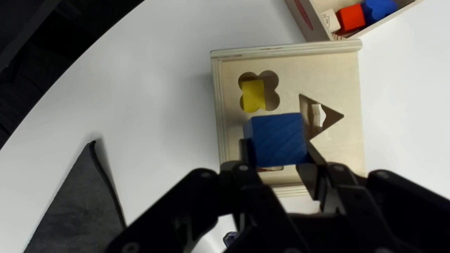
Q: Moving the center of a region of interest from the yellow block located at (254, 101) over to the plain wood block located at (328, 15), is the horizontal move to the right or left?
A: right
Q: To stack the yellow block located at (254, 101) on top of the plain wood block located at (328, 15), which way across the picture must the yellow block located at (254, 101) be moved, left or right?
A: right
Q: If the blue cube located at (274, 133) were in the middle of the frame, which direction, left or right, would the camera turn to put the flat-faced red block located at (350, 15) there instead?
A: right
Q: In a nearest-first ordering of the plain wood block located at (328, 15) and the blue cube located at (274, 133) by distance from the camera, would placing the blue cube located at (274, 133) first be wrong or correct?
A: correct
